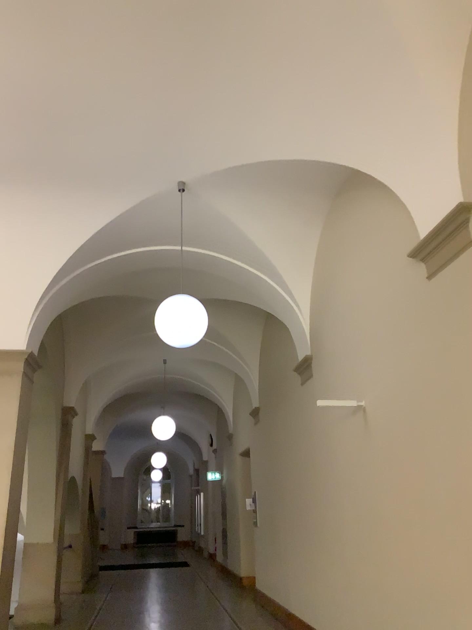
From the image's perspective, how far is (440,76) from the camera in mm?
3324

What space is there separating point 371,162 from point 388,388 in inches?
71.7

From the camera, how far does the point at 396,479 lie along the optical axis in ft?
13.4

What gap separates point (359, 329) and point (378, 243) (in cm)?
84

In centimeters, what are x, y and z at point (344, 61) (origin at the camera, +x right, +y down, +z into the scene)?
(75, -169, 359)

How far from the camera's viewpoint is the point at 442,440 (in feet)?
11.4

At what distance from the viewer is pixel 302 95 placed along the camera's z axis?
3.99m

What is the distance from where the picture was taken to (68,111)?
14.2 feet

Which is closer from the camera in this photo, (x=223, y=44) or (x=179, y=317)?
(x=223, y=44)

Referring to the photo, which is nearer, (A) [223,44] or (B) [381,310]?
(A) [223,44]

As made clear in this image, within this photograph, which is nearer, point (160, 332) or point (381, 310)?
point (381, 310)

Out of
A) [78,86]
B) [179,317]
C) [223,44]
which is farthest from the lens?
[179,317]

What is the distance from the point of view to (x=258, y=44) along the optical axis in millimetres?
3715

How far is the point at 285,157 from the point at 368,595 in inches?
151

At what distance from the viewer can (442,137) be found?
3.45 metres

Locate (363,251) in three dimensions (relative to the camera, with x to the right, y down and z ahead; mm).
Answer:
(1174, -522, 4762)

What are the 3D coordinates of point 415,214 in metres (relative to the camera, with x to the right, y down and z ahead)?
(1.32, -0.69, 3.81)

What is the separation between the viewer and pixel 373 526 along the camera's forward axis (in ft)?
14.4

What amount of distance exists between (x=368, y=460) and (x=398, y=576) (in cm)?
92

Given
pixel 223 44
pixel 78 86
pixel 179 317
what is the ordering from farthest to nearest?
pixel 179 317
pixel 78 86
pixel 223 44

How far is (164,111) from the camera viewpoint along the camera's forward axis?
4383 millimetres

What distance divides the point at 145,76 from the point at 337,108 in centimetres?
149

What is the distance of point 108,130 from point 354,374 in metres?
3.14
